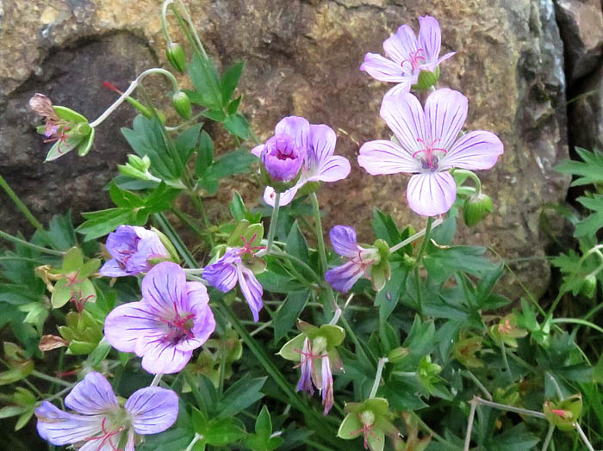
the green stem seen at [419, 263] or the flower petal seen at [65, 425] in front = The flower petal
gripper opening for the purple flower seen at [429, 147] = 31 millimetres
